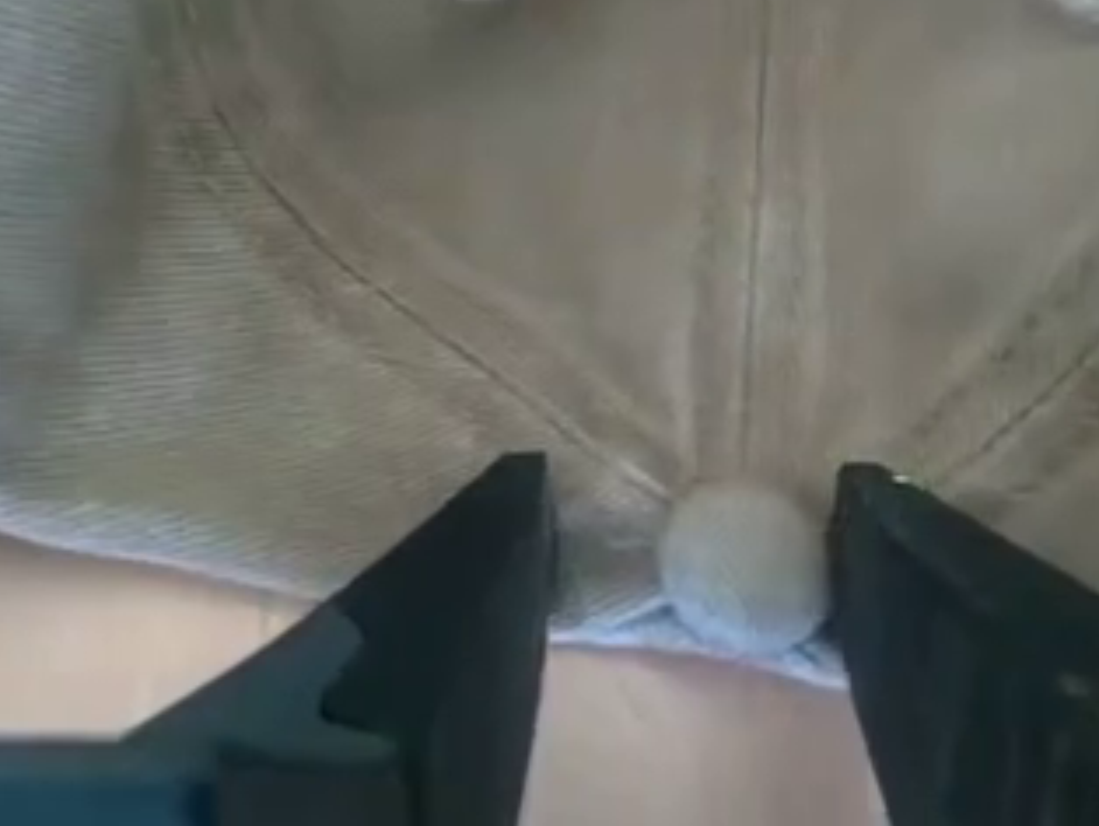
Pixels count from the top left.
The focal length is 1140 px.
Question: Which side edge, right or left, would the tan hat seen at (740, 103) leave the frame through if it took the shortest horizontal path out?
Answer: right

Question: Swinging the camera to the right, is the tan hat lost from view earlier or later than the middle of the current shot?
Answer: later

Question: If a spotlight crossed the photo starting at the right edge, would it light the top button seen at (740, 547) before or after lighting the centre?
Answer: before

